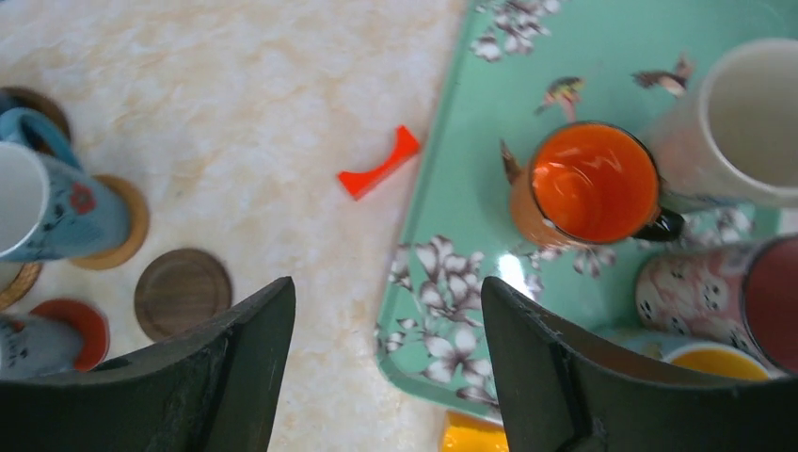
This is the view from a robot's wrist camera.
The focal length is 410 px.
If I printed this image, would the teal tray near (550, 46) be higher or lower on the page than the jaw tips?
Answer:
Higher.
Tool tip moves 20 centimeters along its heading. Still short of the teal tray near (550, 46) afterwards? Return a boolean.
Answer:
True
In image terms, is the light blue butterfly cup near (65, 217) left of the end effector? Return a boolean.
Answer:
True
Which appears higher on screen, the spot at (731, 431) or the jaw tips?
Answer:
The jaw tips.
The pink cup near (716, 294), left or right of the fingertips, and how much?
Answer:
Right 20.4 centimeters.
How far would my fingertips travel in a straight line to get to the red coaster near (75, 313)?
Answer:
37.3 centimeters.
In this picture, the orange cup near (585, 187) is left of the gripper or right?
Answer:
Right.
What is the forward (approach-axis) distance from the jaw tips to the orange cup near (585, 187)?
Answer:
17.5 centimeters.
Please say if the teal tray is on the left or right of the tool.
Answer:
Right.
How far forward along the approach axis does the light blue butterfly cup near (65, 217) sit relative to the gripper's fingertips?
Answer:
11.3 centimeters.
